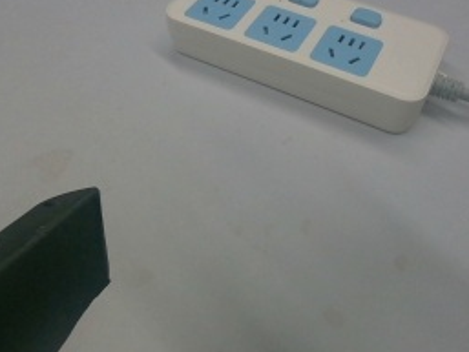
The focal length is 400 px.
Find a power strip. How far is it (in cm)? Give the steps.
Position in the image: (343, 53)
Endpoints: (175, 0), (430, 85)
Size in the image = √((430 − 175)² + (85 − 0)²) = 269 px
True size ≈ 16.2 cm
Distance from the camera = focal length × true size / size in the image = 400 × 16.2 / 269 = 24.1 cm
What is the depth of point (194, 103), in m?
0.242
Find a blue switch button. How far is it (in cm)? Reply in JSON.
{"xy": [365, 17], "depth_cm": 23.9}
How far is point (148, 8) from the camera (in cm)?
29.2
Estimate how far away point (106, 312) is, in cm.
17.5
